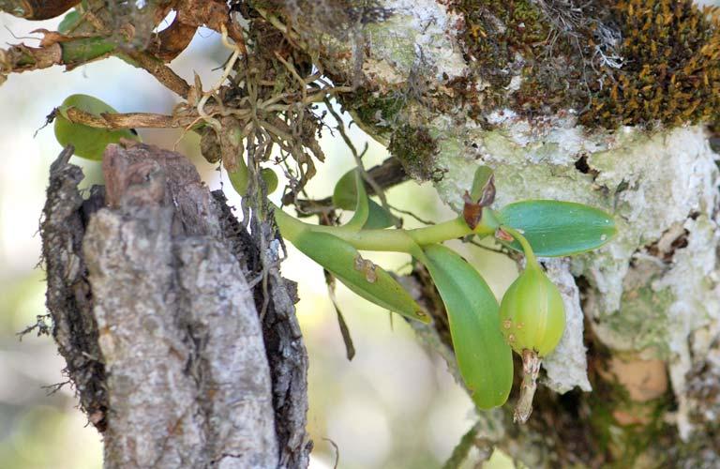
The span of the green leaf at pixel [473, 327] from edge to edge is 2 centimeters.
Measured end to end, the green leaf at pixel [473, 327] is approximately 6 centimeters.
The segment joining the green leaf at pixel [473, 327] and the small branch at pixel [127, 120] has a length of 15 centimeters.
